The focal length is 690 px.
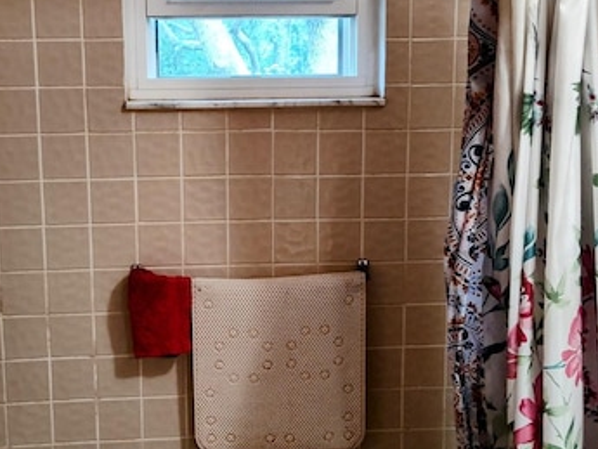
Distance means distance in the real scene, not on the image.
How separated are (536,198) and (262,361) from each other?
94 centimetres

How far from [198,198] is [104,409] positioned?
628 millimetres

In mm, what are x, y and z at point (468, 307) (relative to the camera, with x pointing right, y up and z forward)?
(281, -138, 1200)

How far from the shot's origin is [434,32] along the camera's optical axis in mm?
1776

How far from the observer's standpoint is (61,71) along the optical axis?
1636 mm

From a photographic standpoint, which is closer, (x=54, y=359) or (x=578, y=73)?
(x=578, y=73)

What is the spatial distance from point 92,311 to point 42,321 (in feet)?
0.44

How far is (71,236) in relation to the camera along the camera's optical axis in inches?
68.0

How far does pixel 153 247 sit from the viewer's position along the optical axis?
1.77 metres

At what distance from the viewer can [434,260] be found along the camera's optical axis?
1.90 meters

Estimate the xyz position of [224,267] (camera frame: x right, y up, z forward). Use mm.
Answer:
(-199, -114, 1811)

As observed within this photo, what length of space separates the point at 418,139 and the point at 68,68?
0.92 m

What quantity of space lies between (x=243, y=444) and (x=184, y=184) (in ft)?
2.35

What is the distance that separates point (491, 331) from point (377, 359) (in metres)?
0.74

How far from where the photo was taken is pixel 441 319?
194 cm

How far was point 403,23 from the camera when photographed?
1.76m

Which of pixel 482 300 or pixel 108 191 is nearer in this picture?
pixel 482 300

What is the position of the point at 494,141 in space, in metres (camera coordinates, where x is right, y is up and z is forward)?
(0.31, 0.13, 1.12)

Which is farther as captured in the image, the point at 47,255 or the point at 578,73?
the point at 47,255

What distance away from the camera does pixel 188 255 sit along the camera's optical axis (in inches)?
70.3

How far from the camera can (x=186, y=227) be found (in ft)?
5.81
